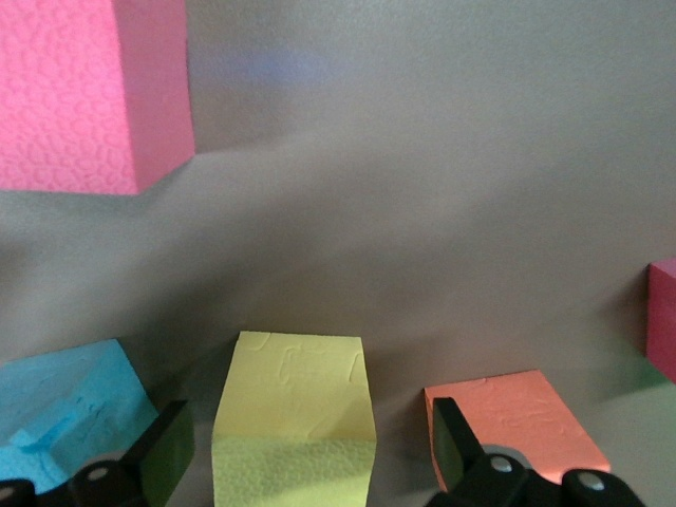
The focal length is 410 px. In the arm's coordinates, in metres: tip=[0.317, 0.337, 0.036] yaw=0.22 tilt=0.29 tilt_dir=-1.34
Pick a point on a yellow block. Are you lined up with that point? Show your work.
Yellow block: at (296, 423)
Spot straight below the gripper: (313, 403)
Gap right in the picture ~ -0.006 m
Gap up in the picture ~ 0.000 m
Picture right, in the arm's axes = (cos(yaw), sin(yaw)) = (cos(0.22), sin(0.22)) = (0.976, 0.218)
Picture up, in the arm's axes = (-sin(yaw), cos(yaw)) = (-0.218, 0.976)
Move = gap right * picture right + gap up * picture up = -0.006 * (0.976, 0.218) + 0.000 * (-0.218, 0.976) = (-0.006, -0.001) m
Target = tip + move = (0.317, 0.337) + (-0.006, -0.001) = (0.311, 0.336) m
Length of the move = sqrt((-0.006)**2 + (-0.001)**2) = 0.006 m
Lined up (within 0.02 m)? 0.006 < 0.02, so yes
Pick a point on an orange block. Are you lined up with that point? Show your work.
Orange block: at (512, 417)
Spot straight below the gripper: (313, 403)
Gap right in the picture ~ 0.092 m
Gap up in the picture ~ -0.028 m
Picture right, in the arm's axes = (cos(yaw), sin(yaw)) = (cos(0.22), sin(0.22)) = (0.976, 0.218)
Picture up, in the arm's axes = (-sin(yaw), cos(yaw)) = (-0.218, 0.976)
Move = gap right * picture right + gap up * picture up = 0.092 * (0.976, 0.218) + (-0.028) * (-0.218, 0.976) = (0.096, -0.007) m
Target = tip + move = (0.317, 0.337) + (0.096, -0.007) = (0.413, 0.330) m
Length of the move = sqrt(0.096**2 + (-0.007)**2) = 0.096 m
Lined up (within 0.02 m)? 0.096 >= 0.02, so no
